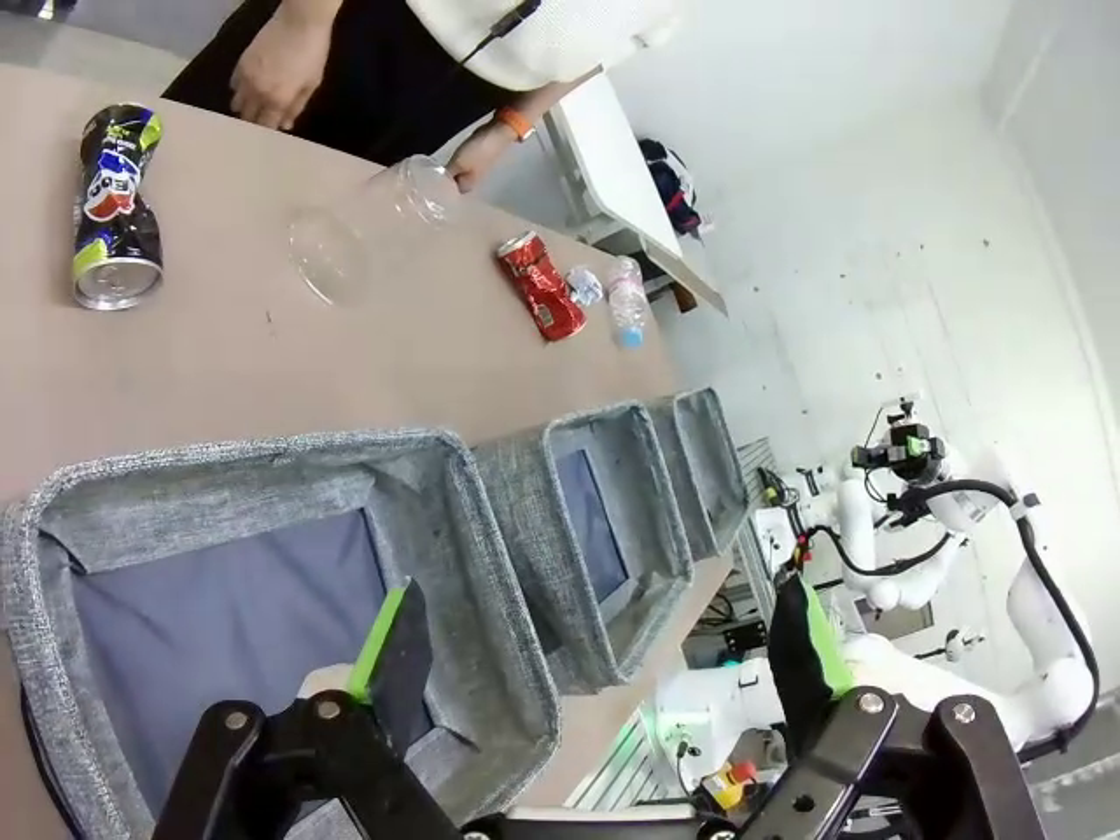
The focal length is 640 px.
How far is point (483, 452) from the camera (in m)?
0.492
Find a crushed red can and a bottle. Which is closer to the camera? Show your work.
Crushed red can: pixel (527, 261), depth ≈ 68.0 cm
Bottle: pixel (627, 301), depth ≈ 96.1 cm
Comparison: 68.0 < 96.1
Closer to the camera: crushed red can
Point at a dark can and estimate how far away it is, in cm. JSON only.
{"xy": [118, 252], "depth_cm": 24.5}
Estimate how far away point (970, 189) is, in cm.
299.9
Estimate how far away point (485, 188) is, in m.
2.426
